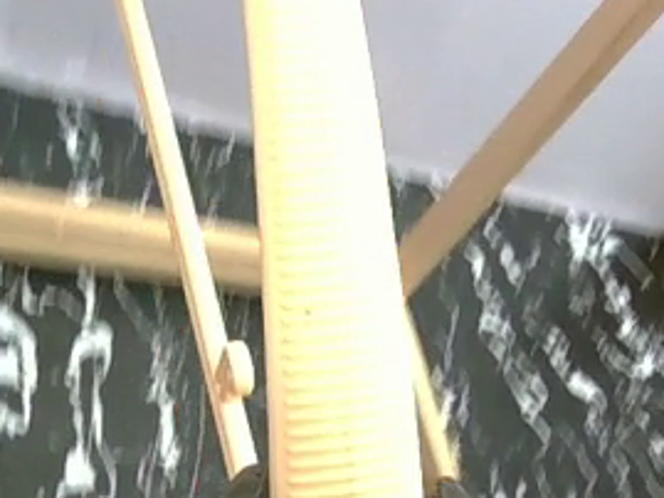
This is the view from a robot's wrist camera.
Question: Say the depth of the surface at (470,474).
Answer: The depth is 22.1 inches.

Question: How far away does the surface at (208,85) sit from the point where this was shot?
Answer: The surface at (208,85) sits about 25.1 inches away.

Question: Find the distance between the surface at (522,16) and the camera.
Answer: That's 25.9 inches.

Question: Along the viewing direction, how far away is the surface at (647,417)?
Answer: Close to 26.8 inches.

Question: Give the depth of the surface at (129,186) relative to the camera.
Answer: About 22.8 inches.

